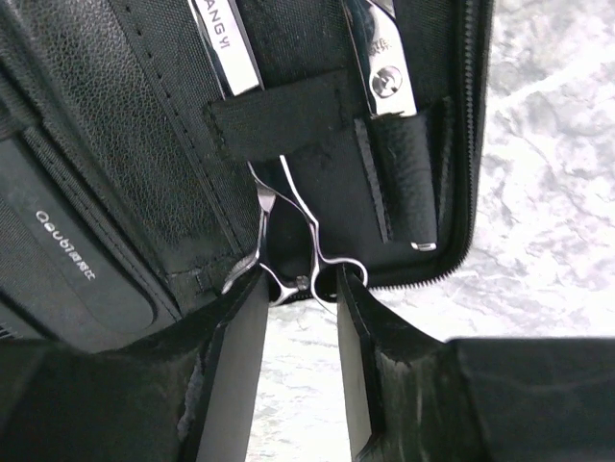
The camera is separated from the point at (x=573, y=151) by 143 millimeters.
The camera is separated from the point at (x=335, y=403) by 251 millimeters.
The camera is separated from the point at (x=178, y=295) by 152 millimeters.
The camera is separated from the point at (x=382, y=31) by 100 millimeters.
